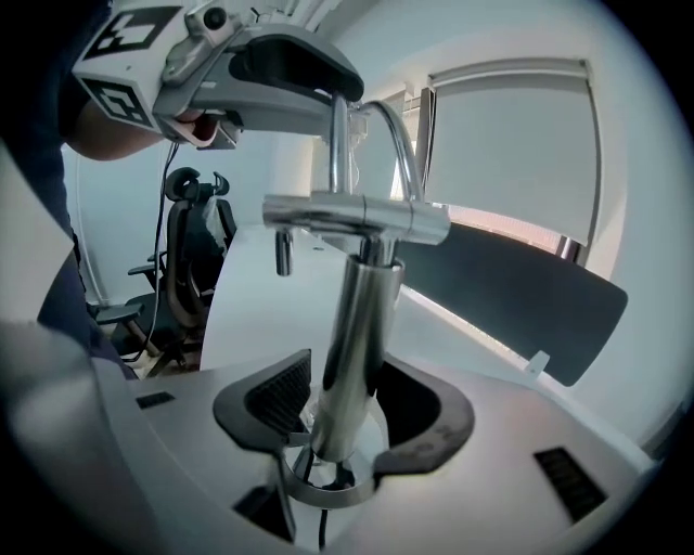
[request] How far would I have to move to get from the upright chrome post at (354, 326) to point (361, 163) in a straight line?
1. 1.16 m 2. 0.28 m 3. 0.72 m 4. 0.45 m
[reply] 1
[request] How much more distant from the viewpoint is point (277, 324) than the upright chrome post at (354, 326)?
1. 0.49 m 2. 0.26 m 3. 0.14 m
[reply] 2
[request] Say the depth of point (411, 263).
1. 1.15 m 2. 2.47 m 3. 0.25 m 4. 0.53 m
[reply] 4
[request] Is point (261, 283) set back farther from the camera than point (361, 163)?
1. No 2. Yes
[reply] 1
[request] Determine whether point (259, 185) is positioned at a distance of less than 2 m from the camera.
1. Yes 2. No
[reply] 1
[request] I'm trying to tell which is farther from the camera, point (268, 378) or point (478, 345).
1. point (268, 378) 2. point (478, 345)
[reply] 2
